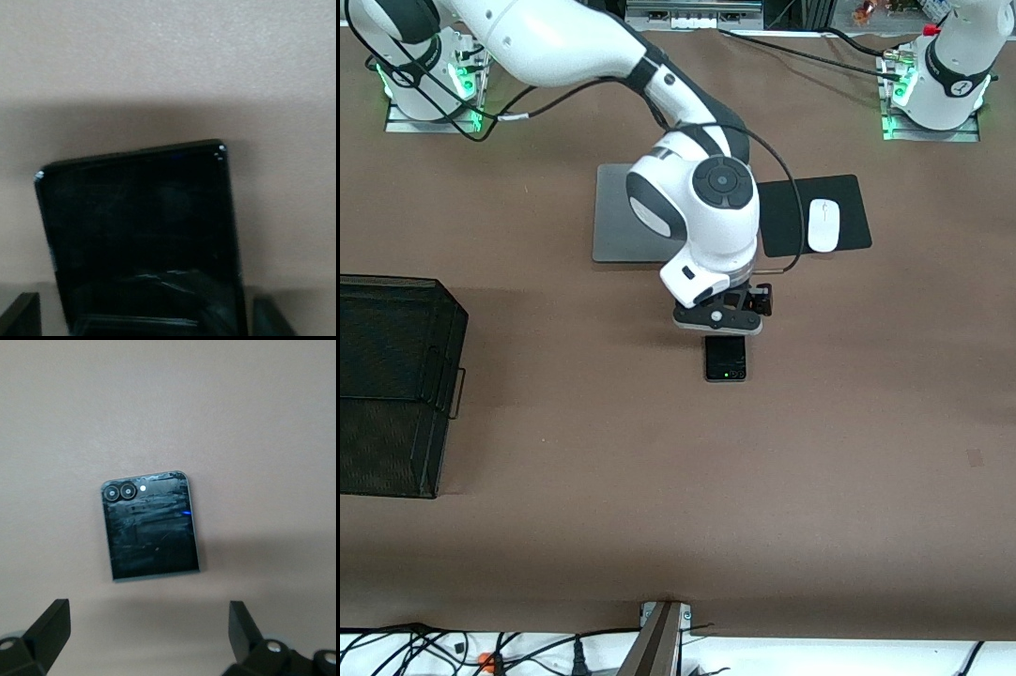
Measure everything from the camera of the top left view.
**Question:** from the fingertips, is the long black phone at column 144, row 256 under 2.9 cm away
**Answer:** no

